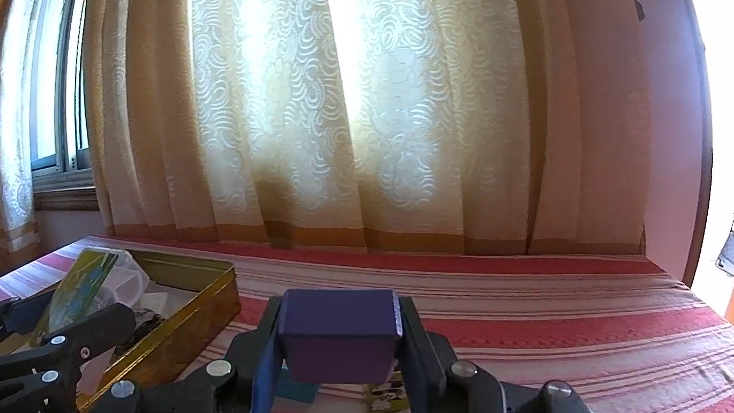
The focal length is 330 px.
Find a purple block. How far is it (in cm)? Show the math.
Pixel: (338, 336)
Endpoints: (278, 336), (401, 336)
Apparent size = 401 - 278 = 123 px
Real size ≈ 3.7 cm
Depth = focal length × real size / apparent size = 330 × 3.7 / 123 = 9.9 cm
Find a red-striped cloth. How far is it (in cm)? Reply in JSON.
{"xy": [532, 324], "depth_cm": 29.0}
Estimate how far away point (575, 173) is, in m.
0.398
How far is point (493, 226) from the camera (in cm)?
46.5
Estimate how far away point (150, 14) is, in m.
0.439
